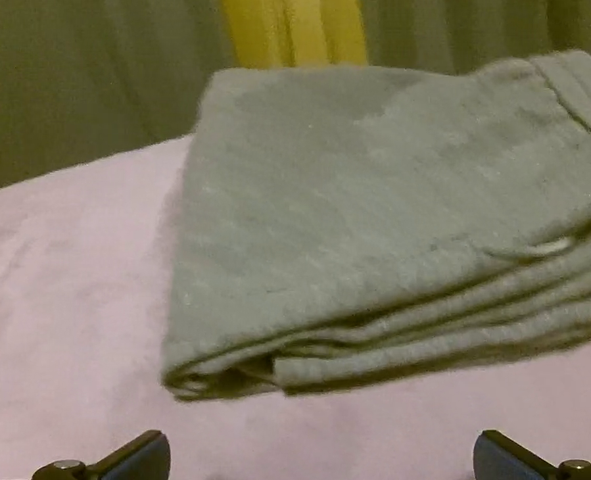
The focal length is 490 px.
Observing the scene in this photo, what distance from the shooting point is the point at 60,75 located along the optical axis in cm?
103.4

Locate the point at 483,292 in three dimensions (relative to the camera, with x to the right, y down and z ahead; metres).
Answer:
(0.085, 0.022, 0.212)

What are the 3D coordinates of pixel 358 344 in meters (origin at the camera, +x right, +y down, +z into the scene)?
(0.028, 0.046, 0.216)

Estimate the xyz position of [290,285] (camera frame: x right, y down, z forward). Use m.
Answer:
(-0.002, 0.020, 0.221)

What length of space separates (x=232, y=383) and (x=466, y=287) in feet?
0.397

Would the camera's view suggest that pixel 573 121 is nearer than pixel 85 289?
Yes

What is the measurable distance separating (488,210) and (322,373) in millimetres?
115

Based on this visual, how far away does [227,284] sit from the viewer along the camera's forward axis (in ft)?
0.747

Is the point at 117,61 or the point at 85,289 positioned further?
the point at 117,61

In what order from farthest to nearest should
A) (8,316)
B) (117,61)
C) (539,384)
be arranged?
(117,61)
(8,316)
(539,384)

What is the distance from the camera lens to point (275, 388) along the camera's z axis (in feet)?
0.749

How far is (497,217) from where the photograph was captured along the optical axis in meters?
0.230

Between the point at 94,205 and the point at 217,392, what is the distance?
10.23 inches

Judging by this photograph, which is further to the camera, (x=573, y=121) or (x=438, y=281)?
(x=573, y=121)

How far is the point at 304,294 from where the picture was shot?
0.213 meters

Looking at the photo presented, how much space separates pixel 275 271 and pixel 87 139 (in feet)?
3.468

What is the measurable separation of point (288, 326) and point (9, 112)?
45.90 inches

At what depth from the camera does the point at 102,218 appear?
397 millimetres

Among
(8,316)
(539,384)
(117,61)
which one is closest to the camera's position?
(539,384)

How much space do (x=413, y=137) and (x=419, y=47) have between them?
2.939 ft

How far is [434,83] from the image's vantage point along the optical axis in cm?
32.6

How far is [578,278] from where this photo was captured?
8.56 inches

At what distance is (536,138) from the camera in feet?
0.885
